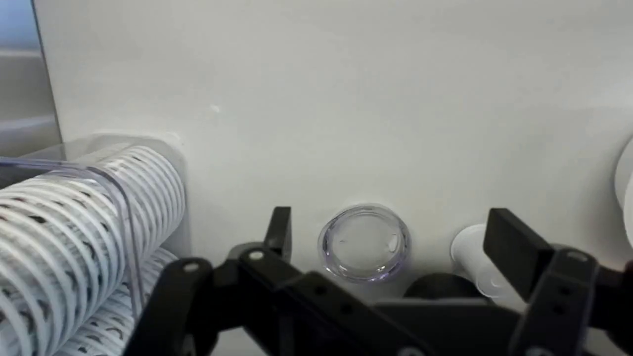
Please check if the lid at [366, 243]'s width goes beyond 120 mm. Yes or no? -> No.
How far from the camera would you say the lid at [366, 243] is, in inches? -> 13.0 in.
